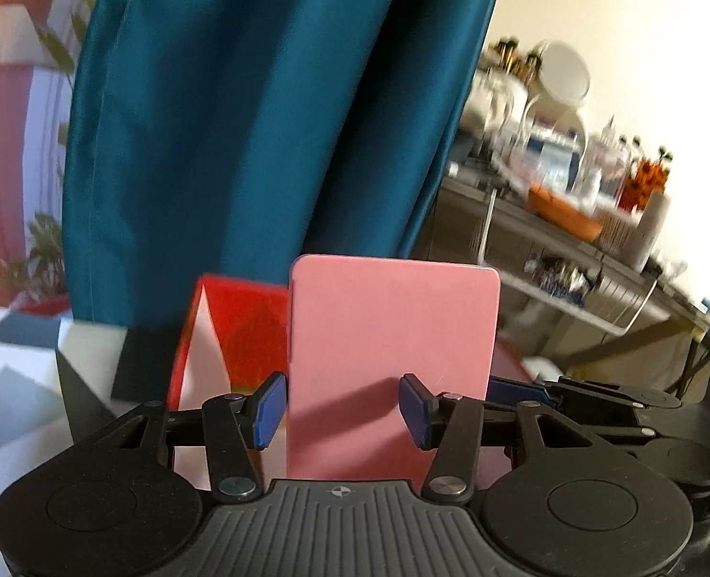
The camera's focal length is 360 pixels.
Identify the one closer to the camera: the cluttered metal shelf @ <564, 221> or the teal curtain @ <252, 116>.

The teal curtain, by the look of it.

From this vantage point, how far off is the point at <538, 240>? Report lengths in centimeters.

It's about 52.8 cm away.

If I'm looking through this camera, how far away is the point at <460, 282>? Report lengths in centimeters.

14.6 cm.

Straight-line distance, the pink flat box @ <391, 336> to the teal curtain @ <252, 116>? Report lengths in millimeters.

Around 218 mm, point to point.

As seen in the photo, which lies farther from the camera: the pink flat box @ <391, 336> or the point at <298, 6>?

The farther one is the point at <298, 6>.

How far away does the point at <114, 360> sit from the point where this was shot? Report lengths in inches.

12.5 in from the camera.

